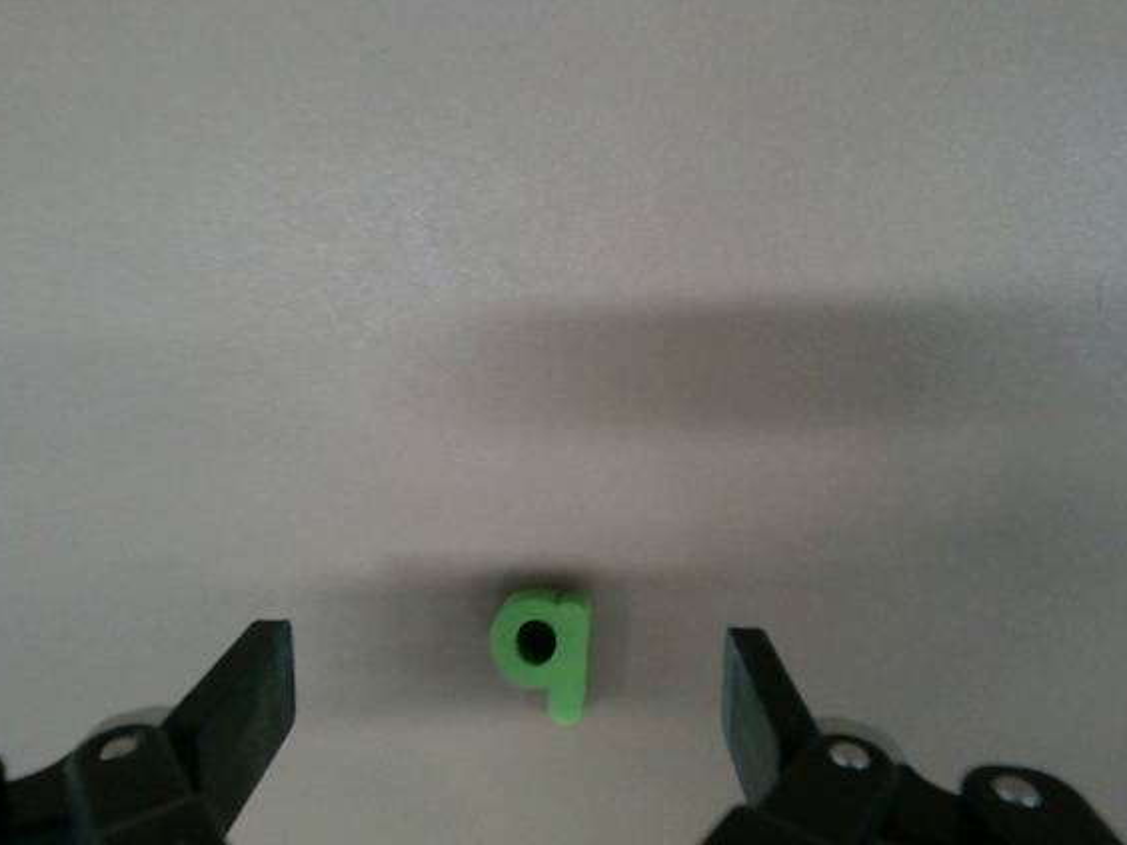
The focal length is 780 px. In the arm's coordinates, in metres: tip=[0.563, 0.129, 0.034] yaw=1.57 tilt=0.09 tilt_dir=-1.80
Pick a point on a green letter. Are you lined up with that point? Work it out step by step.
Green letter: pixel (546, 646)
Spot straight below the gripper: (527, 613)
Offset right in the image ≈ 0.004 m
Offset up in the image ≈ -0.012 m
Image right, in the arm's axes = (cos(yaw), sin(yaw)) = (cos(1.57), sin(1.57)) = (0.001, 1.000)
Image up, in the arm's axes = (-sin(yaw), cos(yaw)) = (-1.000, 0.001)
Move = offset right × image right + offset up × image up = 0.004 × (0.001, 1.000) + (-0.012) × (-1.000, 0.001) = (0.012, 0.004) m
Target = tip + move = (0.563, 0.129) + (0.012, 0.004) = (0.575, 0.133) m
Length of the move = √(0.012² + 0.004²) = 0.013 m
Lined up (within 0.02 m)? 0.013 < 0.02, so yes
